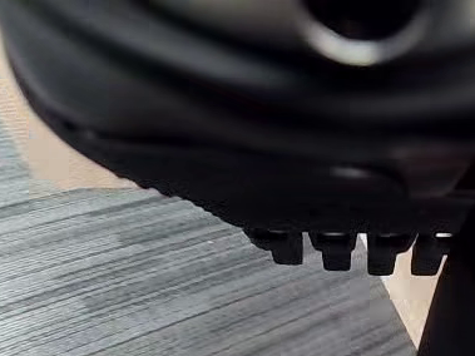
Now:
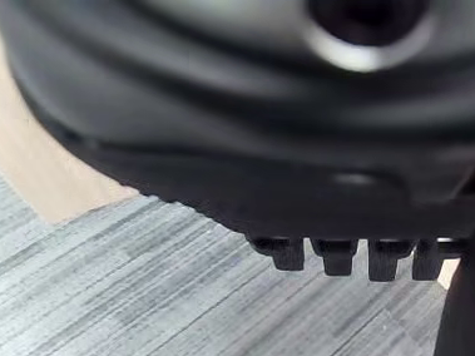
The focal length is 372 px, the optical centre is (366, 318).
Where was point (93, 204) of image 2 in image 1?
[100, 184]
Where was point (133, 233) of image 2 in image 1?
[132, 221]
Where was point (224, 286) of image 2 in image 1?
[206, 300]
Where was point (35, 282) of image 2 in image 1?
[12, 241]
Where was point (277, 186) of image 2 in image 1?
on the gripper
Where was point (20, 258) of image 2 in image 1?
[6, 212]
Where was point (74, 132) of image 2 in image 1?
on the gripper
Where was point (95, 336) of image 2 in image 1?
[55, 314]
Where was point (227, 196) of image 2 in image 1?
on the gripper
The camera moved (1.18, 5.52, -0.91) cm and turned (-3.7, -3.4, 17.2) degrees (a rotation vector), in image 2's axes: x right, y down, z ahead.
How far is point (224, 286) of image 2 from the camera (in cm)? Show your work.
In image 1: (206, 300)
Lens distortion: small
Without the rotation = (206, 300) rotated by (3.7, 3.4, -17.2) degrees = (229, 321)
Disparity in y = 321 − 286 = 35 px
Pixels from centre = 321 − 318 = 3 px
Depth = (focal length × move down − pixels from centre × move ahead) / disparity = (372 × 5.52 − 3 × (-0.91)) / 35 = (2053.44 − (-2.73)) / 35 = 2056.17 / 35 = 58.7 cm
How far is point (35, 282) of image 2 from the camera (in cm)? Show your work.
In image 1: (12, 241)
Lens distortion: small
Without the rotation = (12, 241) rotated by (3.7, 3.4, -17.2) degrees = (40, 321)
Disparity in y = 321 − 282 = 39 px
Pixels from centre = 321 − 318 = 3 px
Depth = (focal length × move down − pixels from centre × move ahead) / disparity = (372 × 5.52 − 3 × (-0.91)) / 39 = (2053.44 − (-2.73)) / 39 = 2056.17 / 39 = 52.7 cm
